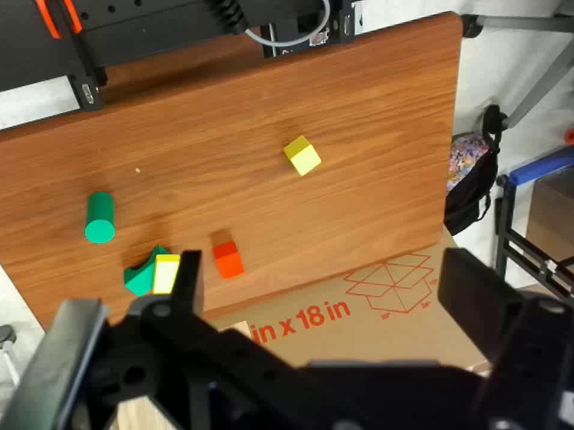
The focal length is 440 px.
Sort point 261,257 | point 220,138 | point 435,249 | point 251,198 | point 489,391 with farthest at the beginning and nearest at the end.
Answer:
point 435,249
point 261,257
point 251,198
point 220,138
point 489,391

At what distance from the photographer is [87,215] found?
46.8cm

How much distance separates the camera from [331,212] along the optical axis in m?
0.64

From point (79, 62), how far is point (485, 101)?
135.6 centimetres

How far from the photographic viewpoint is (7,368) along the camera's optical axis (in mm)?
1490

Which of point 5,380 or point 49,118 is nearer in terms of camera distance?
point 49,118

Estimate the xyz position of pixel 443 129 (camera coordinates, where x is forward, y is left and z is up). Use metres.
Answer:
(0.618, -0.211, 0.116)

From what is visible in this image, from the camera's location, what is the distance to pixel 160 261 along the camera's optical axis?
0.54 meters

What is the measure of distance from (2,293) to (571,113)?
196.5cm

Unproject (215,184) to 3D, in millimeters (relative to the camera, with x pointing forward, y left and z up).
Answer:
(547, 91, 38)

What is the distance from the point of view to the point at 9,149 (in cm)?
43.6

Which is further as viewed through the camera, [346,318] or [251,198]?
[346,318]

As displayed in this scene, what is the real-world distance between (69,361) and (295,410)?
5.0 cm

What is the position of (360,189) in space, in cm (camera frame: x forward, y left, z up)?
(63.0, -10.3, 3.7)

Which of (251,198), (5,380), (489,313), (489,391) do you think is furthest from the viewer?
(5,380)

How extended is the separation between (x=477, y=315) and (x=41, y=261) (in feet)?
1.74

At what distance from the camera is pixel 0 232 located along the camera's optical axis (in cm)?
48.5

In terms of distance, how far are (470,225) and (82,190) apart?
154.5 centimetres

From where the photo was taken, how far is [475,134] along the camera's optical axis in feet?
4.88

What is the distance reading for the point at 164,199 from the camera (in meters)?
0.54

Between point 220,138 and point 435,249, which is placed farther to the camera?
point 435,249

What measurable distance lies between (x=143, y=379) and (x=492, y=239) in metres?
1.90

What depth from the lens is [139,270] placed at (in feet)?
1.86
